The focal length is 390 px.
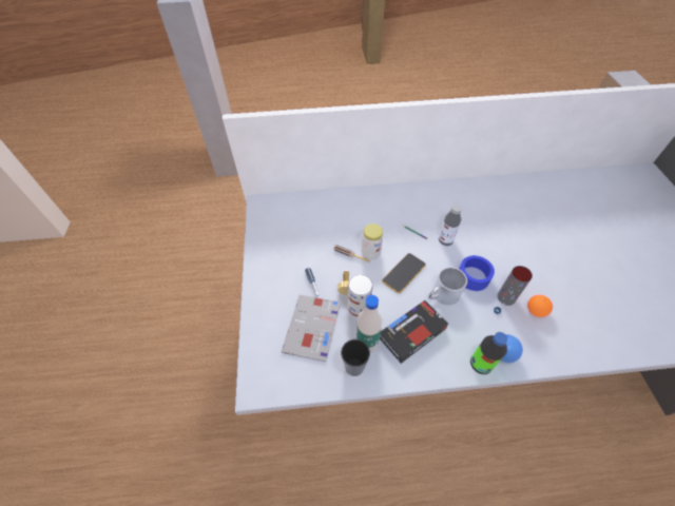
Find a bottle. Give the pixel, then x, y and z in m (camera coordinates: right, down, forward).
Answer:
(489, 353), at (0.359, 0.237, 0.910)

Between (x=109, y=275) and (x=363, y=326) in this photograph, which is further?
(x=109, y=275)

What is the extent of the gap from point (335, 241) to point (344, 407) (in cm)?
72.4

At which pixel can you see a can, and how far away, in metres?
(514, 285), 1.037 metres

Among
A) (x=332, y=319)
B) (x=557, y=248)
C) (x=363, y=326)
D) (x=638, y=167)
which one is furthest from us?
(x=638, y=167)

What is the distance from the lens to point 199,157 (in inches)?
99.13

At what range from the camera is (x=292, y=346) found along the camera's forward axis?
1.04m

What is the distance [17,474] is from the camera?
1.43 m

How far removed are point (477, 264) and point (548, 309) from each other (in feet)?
0.76

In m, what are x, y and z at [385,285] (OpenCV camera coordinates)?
(0.144, 0.097, 1.161)

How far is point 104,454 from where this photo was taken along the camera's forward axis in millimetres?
1468

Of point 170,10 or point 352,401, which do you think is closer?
point 352,401

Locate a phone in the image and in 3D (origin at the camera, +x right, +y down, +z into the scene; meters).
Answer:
(403, 273), at (0.201, 0.063, 1.178)

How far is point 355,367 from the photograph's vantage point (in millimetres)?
918

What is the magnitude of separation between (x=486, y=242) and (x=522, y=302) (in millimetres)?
226

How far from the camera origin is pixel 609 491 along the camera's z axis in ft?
4.51

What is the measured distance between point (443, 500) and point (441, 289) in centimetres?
82.9

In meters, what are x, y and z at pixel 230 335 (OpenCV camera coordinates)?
(-0.487, 0.376, 1.757)

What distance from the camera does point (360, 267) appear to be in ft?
3.95

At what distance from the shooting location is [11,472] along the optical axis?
143.5cm
